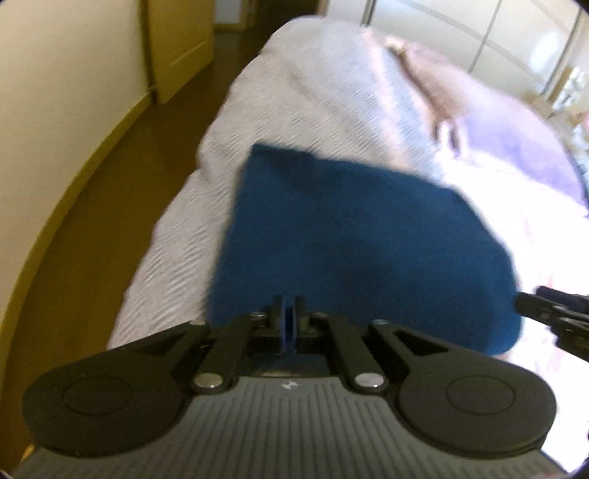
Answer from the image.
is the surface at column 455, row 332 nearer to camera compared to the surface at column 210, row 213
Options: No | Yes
Yes
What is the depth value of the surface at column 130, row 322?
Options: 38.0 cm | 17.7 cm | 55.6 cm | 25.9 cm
17.7 cm
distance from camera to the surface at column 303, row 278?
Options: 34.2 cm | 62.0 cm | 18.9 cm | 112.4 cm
18.9 cm
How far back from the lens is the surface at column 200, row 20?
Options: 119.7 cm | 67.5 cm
119.7 cm
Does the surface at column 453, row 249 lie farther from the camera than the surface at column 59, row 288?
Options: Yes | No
No
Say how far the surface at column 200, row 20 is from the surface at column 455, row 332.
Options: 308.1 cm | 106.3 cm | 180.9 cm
180.9 cm
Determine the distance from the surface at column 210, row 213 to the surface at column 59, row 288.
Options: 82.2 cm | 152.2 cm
82.2 cm
